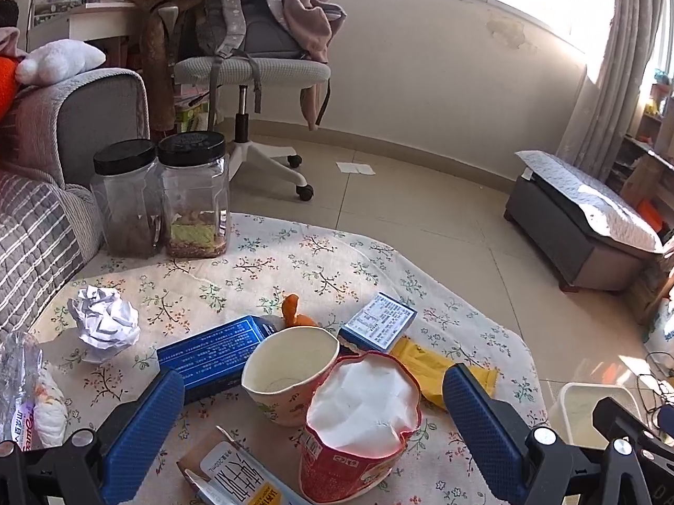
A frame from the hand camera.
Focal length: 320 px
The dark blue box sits 0.283 meters from the camera.
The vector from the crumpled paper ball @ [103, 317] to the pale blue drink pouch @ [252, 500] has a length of 0.232 meters.
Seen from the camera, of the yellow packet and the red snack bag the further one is the yellow packet.
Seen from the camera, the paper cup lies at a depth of 0.242 meters.
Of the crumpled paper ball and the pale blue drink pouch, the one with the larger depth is the crumpled paper ball.
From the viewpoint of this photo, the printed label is 0.367 meters away.
